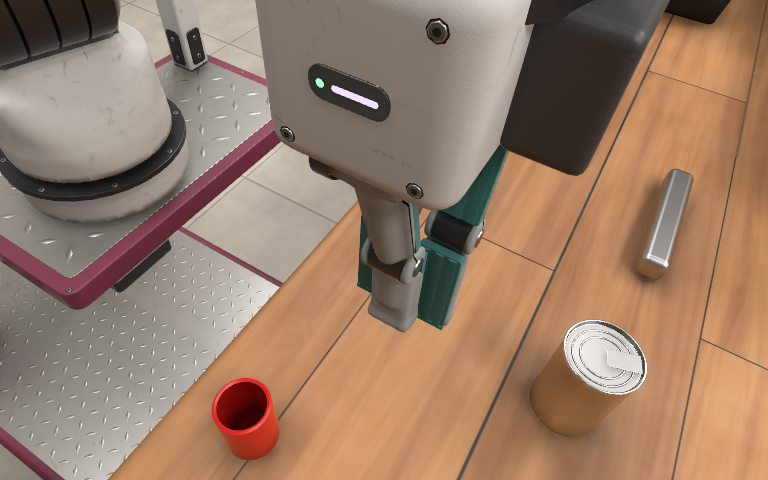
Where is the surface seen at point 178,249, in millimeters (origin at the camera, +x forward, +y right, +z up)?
(1166, -474, -22)

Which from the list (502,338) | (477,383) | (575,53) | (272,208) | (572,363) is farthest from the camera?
(272,208)

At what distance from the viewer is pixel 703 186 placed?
0.60 metres

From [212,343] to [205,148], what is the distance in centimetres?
58.1

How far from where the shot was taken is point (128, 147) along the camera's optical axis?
448 mm

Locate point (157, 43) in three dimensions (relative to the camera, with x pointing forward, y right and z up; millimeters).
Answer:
(2149, -962, 835)

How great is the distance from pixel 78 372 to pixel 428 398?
0.84 metres

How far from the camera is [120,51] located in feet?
1.40

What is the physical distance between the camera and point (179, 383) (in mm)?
964

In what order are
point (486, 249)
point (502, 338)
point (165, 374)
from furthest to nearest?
point (165, 374) → point (486, 249) → point (502, 338)

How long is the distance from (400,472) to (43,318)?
967mm

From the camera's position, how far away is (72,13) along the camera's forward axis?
0.37 metres

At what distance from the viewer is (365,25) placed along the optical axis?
0.288 feet

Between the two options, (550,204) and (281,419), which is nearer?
(281,419)

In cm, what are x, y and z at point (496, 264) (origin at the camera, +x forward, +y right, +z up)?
(50.7, 11.3, -2.5)

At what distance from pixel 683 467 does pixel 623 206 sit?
11.09 inches

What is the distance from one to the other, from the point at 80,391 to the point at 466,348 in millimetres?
831

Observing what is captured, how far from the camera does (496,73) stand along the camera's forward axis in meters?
0.09

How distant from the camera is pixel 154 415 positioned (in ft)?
3.03

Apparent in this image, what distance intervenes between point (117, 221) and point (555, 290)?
42.4cm

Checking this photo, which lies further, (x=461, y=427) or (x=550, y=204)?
(x=550, y=204)

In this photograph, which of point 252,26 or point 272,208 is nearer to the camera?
point 272,208

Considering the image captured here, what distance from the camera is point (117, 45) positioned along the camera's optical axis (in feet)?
1.40
